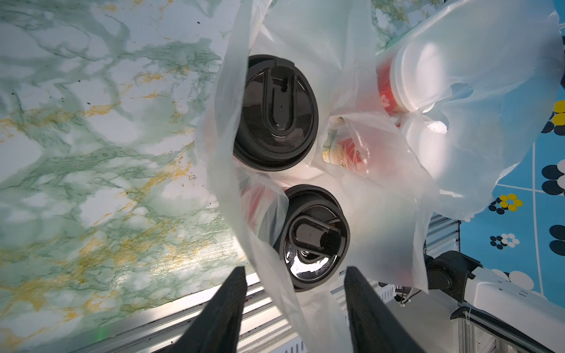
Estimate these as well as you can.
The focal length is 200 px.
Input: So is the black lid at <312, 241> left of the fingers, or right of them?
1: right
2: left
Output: 1
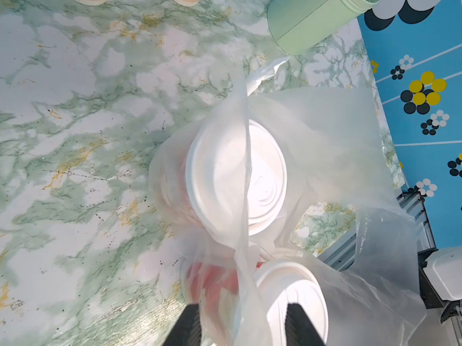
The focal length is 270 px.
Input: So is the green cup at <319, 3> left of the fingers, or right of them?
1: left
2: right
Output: 2
